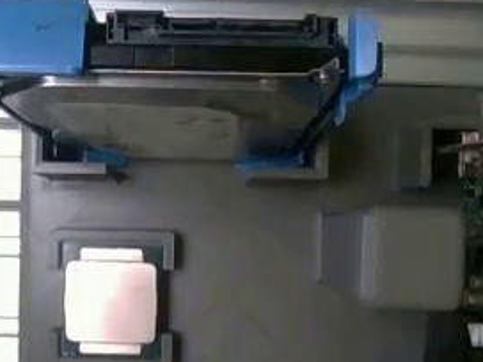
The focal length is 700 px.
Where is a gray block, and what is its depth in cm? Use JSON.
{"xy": [396, 258], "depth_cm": 19.3}
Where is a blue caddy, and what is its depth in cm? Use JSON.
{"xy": [39, 27], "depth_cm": 17.8}
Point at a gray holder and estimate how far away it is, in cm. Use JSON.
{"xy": [238, 339], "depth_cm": 33.3}
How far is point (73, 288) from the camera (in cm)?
32.1
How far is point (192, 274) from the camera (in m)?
0.333
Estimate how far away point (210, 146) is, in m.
0.286
